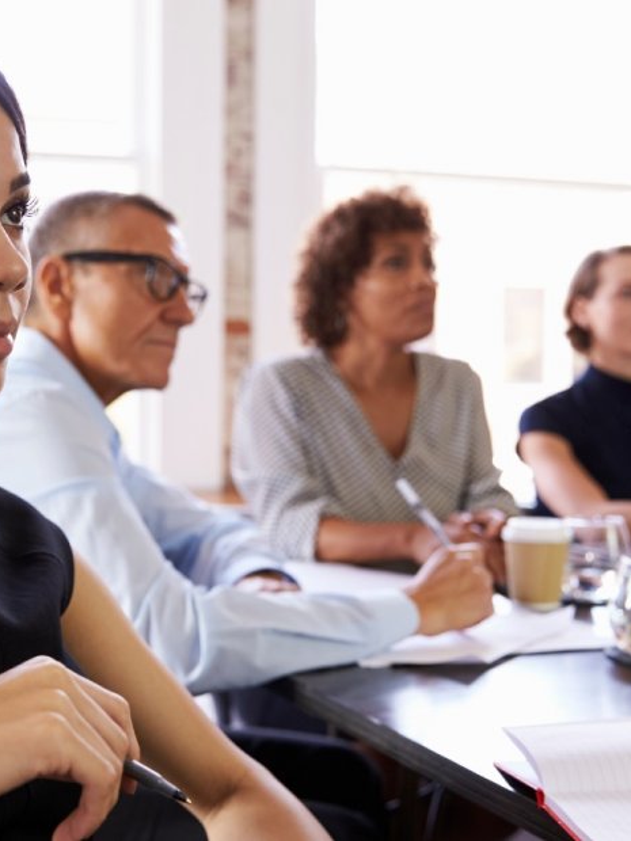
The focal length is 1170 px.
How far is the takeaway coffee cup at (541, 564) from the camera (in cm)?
180.2
